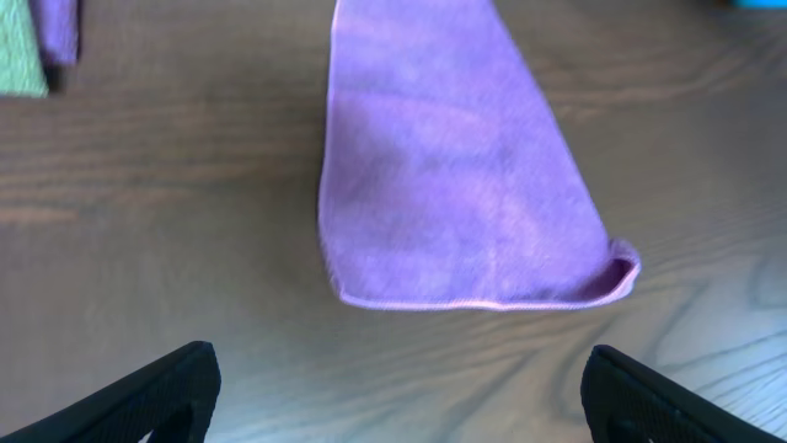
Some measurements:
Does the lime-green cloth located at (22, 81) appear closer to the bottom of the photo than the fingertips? No.
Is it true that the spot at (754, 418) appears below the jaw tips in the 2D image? Yes.
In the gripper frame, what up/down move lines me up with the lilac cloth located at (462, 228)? 7.0 centimetres down.
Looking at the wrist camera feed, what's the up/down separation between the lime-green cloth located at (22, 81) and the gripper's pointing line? 4.3 centimetres up.
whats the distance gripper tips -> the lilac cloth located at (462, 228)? About 22.6 centimetres.
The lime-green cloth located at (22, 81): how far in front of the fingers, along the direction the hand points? About 18.4 centimetres.
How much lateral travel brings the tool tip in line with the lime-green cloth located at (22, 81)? 22.9 centimetres to the left.
